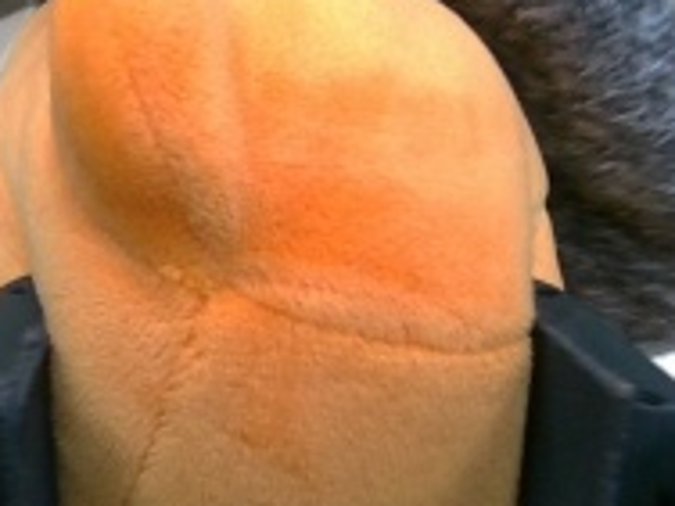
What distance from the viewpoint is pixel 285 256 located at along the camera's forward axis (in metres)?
0.074

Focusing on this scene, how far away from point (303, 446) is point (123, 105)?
36mm

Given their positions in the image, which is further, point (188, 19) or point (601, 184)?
point (601, 184)

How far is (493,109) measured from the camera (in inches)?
3.33

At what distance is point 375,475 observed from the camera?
7.6 centimetres

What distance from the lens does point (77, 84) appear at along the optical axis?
0.230 ft

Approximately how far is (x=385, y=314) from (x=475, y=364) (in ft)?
0.036

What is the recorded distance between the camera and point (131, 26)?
70 mm

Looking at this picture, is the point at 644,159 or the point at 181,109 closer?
the point at 181,109

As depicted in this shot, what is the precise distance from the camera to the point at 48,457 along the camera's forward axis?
76mm

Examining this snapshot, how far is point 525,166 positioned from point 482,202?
0.011 meters

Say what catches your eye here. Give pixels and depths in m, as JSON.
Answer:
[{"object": "orange plush toy", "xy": [253, 314], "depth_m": 0.073}]

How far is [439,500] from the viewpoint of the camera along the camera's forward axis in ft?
0.263

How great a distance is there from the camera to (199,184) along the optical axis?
2.80 inches

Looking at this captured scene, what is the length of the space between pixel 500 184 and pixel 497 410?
0.075 ft

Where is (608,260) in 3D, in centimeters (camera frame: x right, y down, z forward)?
(4.7, 0.1, 14.9)

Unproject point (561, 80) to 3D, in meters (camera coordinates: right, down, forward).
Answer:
(0.033, -0.026, 0.124)
